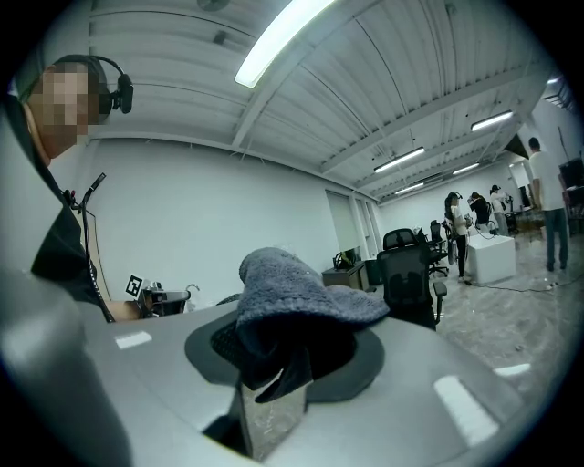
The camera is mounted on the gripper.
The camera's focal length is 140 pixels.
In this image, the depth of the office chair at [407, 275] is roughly 105.9 centimetres.
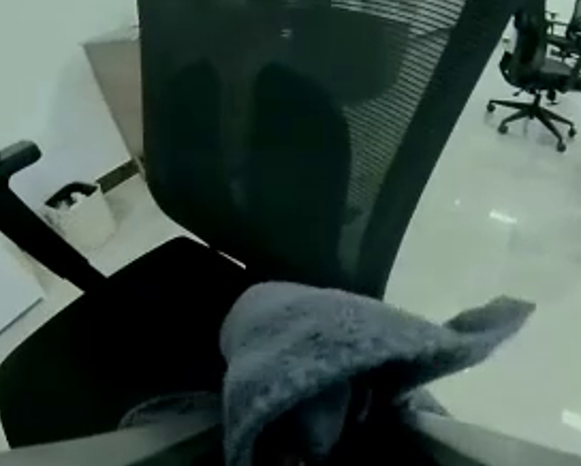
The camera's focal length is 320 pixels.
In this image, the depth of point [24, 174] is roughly 130.2 centimetres.
